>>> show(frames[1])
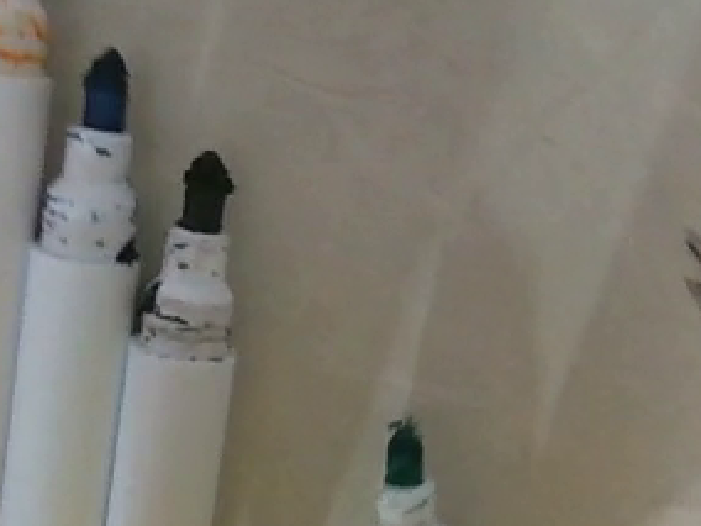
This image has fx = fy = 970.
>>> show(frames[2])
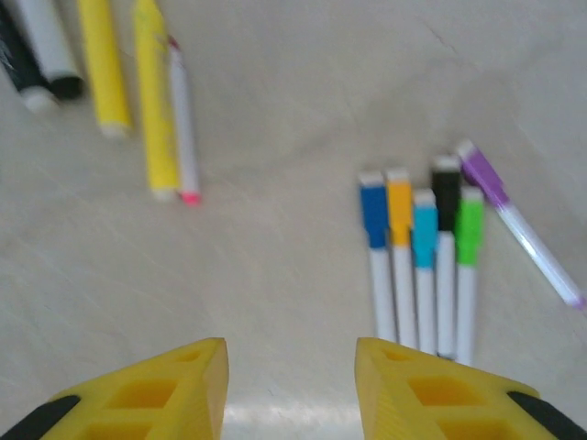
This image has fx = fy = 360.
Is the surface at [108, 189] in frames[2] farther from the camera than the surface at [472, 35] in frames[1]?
Yes
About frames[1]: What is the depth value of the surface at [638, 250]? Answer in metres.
0.084 m
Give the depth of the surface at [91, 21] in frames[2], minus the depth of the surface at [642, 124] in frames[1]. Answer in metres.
0.097 m
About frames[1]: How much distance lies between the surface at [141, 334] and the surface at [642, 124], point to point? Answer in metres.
0.046 m
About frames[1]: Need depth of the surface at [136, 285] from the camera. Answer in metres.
0.084 m
